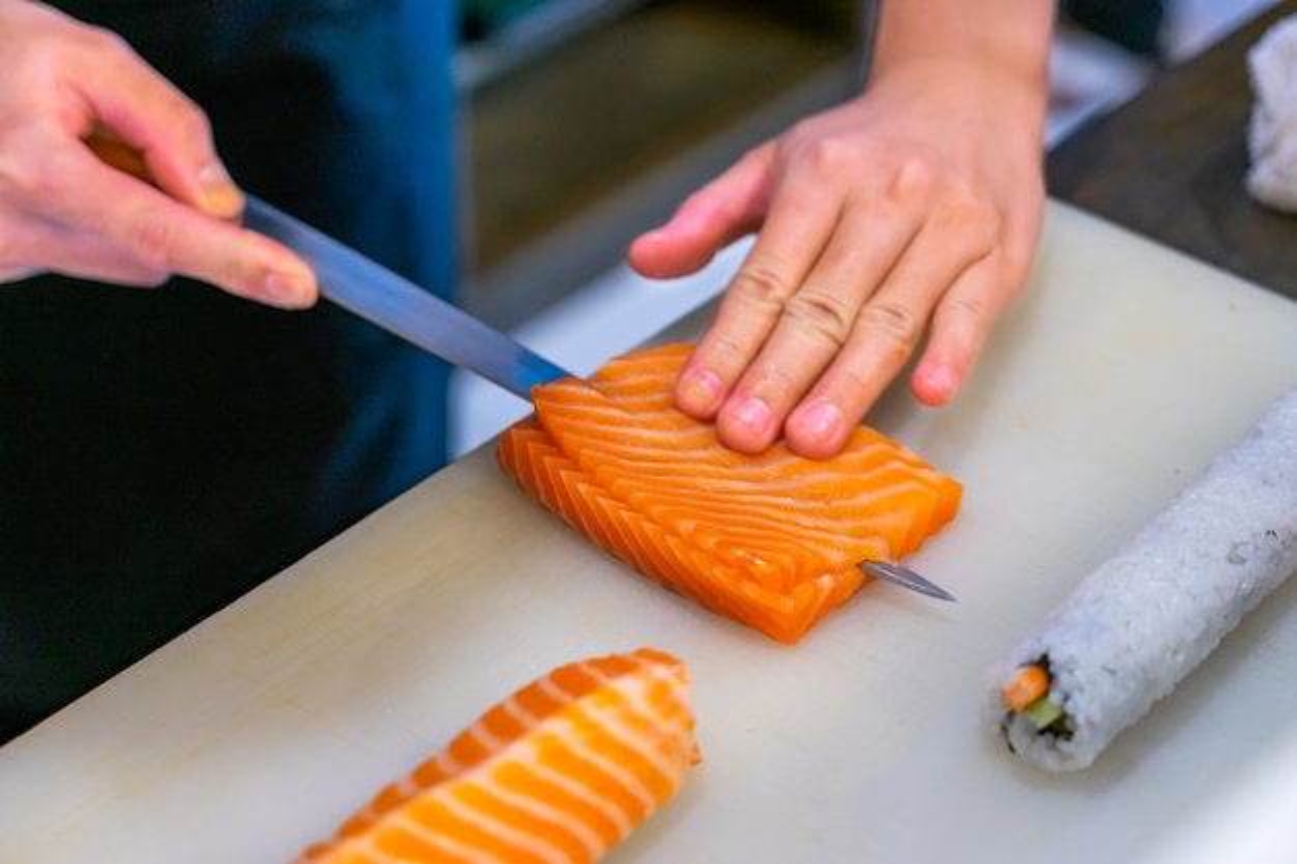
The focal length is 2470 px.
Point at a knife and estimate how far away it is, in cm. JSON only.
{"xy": [423, 315], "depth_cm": 71.7}
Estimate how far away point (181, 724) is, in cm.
69.5
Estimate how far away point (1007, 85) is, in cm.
85.4
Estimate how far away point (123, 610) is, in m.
0.860
